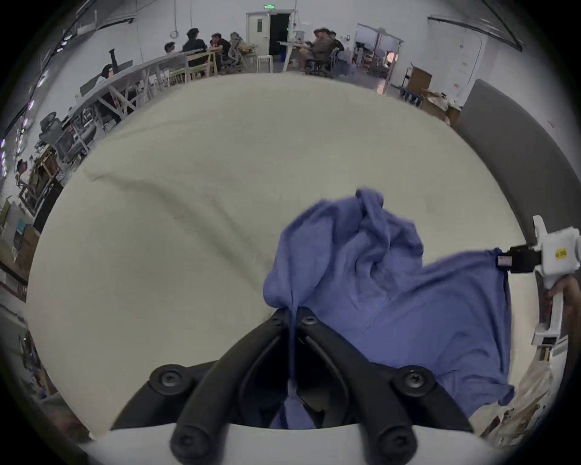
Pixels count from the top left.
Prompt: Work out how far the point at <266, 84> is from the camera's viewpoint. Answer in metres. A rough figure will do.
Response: That's 0.55 m.

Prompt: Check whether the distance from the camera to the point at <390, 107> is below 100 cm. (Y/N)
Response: Y

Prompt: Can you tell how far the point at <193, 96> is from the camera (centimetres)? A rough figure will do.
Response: The point at <193, 96> sits about 48 cm away.

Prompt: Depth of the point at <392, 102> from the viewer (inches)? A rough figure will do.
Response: Somewhere near 26 in.

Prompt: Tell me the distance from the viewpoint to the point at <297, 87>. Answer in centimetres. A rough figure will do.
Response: I'd estimate 54 cm.

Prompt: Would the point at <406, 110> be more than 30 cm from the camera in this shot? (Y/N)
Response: Y

